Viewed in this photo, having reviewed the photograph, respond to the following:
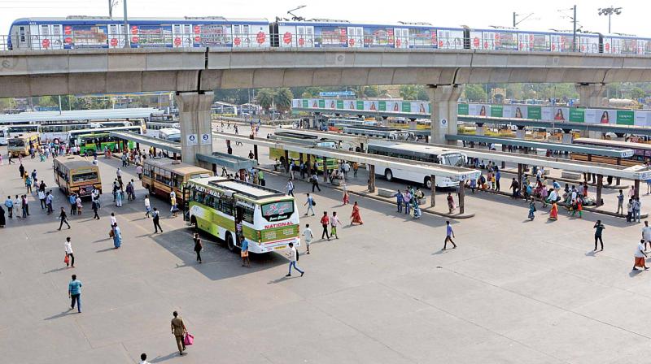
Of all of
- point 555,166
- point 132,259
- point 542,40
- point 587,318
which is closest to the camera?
point 587,318

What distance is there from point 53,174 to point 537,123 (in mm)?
43647

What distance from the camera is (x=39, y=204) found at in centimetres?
3950

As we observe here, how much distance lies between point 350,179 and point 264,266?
21498mm

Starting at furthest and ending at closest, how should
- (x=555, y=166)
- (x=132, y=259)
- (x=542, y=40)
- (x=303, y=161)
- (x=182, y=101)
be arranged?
(x=542, y=40)
(x=303, y=161)
(x=182, y=101)
(x=555, y=166)
(x=132, y=259)

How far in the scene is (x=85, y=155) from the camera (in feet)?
218

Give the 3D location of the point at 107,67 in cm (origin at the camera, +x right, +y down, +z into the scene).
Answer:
(-1255, -656, 3534)

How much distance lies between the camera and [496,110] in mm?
65125

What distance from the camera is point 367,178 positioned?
45.5 m

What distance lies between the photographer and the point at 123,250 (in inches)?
1063

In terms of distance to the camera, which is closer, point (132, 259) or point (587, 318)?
point (587, 318)

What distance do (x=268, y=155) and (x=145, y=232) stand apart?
3336 centimetres

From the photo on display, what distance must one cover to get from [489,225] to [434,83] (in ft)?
75.4

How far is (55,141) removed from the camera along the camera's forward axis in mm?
75625

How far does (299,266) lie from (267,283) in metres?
2.37

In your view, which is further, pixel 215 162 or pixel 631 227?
pixel 215 162

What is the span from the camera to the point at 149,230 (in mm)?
30781

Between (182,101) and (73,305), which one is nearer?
(73,305)

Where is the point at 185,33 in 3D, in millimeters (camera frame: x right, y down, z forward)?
(-8934, -9507, 39406)

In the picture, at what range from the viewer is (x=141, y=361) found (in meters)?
13.9

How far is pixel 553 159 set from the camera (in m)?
34.6

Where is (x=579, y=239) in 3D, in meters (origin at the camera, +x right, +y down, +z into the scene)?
(10.97, 2.47, 26.55)

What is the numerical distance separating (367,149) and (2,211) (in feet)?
82.7
